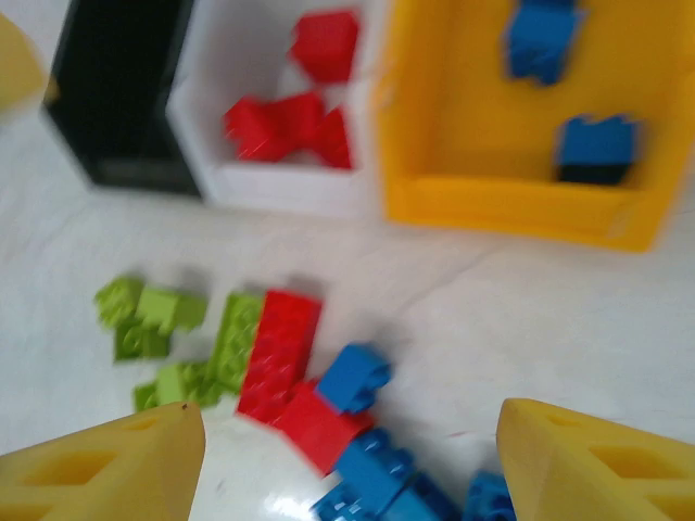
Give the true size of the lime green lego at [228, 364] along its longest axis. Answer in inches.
2.4

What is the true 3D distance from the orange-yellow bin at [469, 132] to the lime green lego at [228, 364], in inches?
8.0

